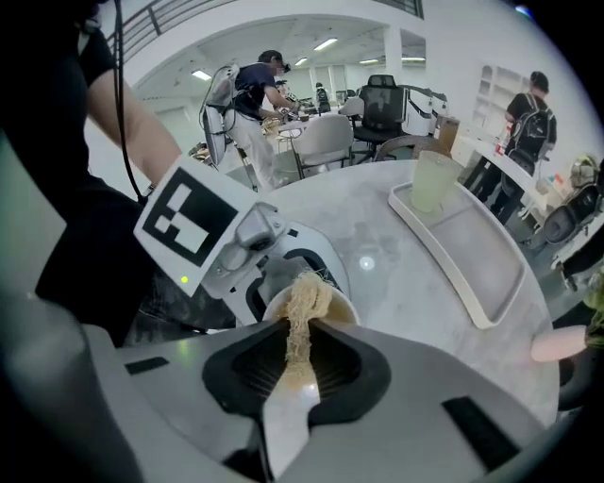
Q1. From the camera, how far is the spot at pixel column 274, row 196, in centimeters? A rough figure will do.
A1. About 37 centimeters from the camera.

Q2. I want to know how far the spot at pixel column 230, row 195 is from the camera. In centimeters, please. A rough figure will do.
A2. I'd estimate 9 centimeters.

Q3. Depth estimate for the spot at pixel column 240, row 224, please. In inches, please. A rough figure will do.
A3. Looks like 4 inches.

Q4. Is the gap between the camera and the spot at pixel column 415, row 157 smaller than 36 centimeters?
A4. No

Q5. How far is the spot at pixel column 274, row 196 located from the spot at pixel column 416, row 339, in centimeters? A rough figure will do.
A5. I'd say 42 centimeters.

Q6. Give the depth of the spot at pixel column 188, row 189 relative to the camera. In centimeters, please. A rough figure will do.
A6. About 7 centimeters from the camera.

